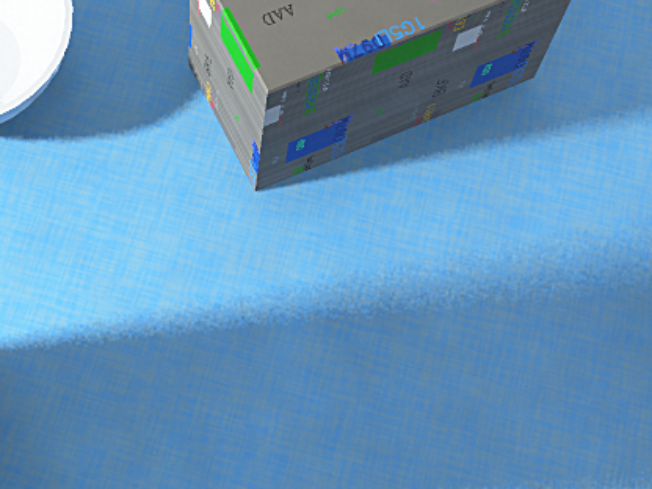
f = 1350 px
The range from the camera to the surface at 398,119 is 54 centimeters.
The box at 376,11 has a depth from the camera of 48 centimeters.
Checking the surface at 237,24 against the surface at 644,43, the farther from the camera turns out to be the surface at 644,43.
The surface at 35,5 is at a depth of 54 centimeters.
